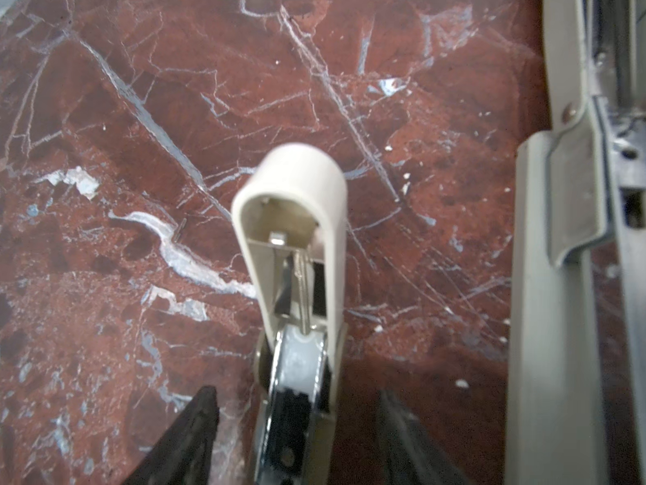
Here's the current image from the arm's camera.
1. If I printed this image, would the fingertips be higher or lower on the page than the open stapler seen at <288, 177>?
Lower
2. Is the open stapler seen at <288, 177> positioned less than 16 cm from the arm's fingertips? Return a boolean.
True
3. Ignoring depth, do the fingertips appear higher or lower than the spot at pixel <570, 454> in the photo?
Higher
